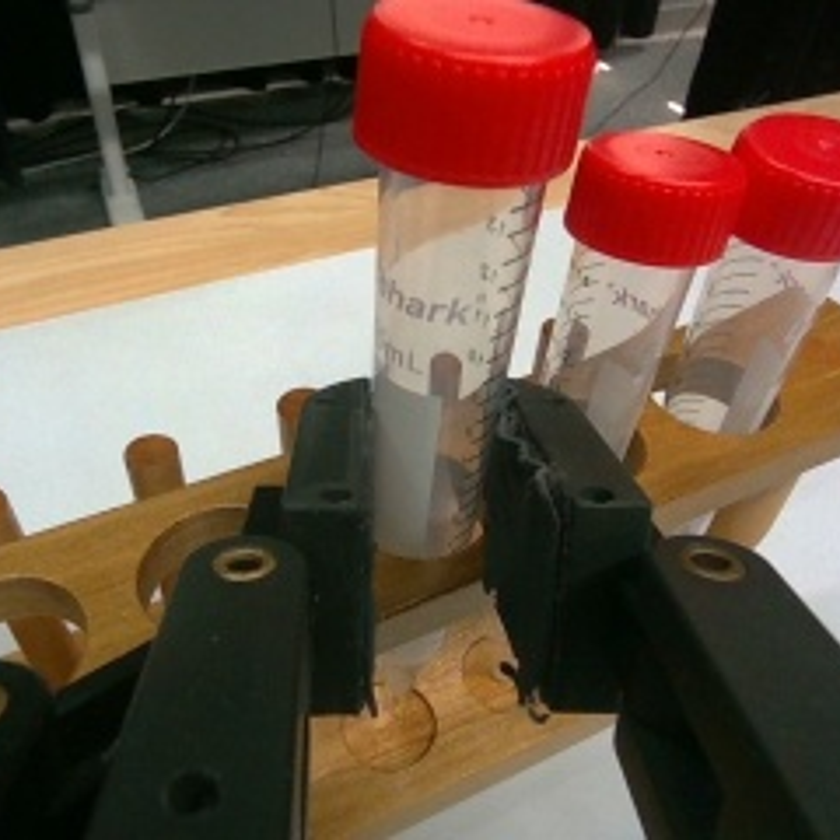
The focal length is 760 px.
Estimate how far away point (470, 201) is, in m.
0.067
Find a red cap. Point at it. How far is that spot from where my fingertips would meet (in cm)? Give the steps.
Where the fingertips would meet: pixel (425, 471), depth ≈ 11.4 cm
Red cap: pixel (477, 64), depth ≈ 5.9 cm
Ahead = object depth - fingertip depth = 5.9 - 11.4 = -5.5 cm
Right of the fingertips ≈ 0.0 cm
Down from the fingertips ≈ -3.5 cm
Total distance = sqrt(ahead^2 + right^2 + down^2) = sqrt((-5.5)^2 + 0.0^2 + (-3.5)^2) = 6.5 cm
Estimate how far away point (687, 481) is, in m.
0.121
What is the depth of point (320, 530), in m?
0.074
